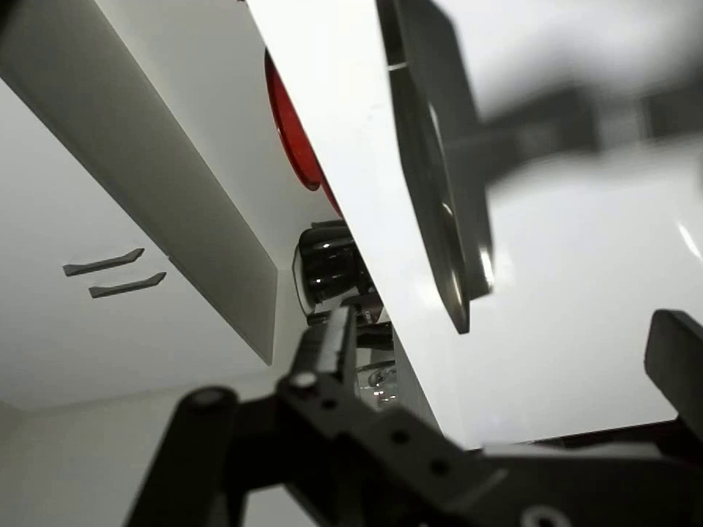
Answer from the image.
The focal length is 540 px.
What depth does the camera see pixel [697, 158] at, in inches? ~8.3 inches
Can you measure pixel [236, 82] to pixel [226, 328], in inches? ~21.9 inches
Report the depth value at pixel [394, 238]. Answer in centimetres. ~23.8 centimetres
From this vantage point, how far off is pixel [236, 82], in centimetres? ~107.9 centimetres
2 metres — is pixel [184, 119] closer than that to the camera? yep
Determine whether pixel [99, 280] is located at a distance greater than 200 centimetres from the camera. nope
